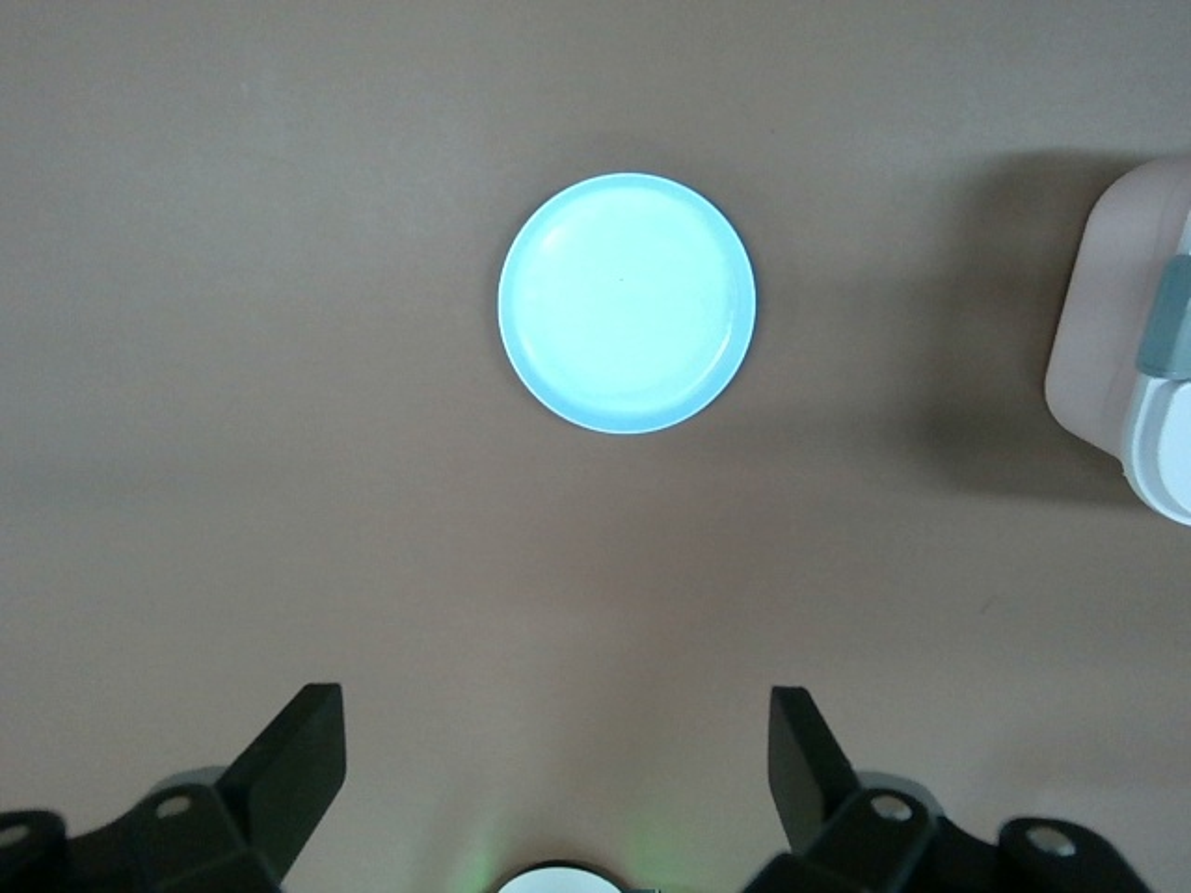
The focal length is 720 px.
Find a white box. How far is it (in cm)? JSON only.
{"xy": [1136, 373], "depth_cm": 41.7}
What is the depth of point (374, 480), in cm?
58.5
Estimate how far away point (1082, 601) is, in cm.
60.3
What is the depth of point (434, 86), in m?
0.497
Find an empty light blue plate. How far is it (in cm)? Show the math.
Location: (629, 304)
Edge pixels: (627, 173), (627, 434)
Apparent size = 434 − 173 = 261 px
Real size ≈ 18.7 cm
Depth = focal length × real size ÷ apparent size = 720 × 18.7 ÷ 261 = 51.6 cm
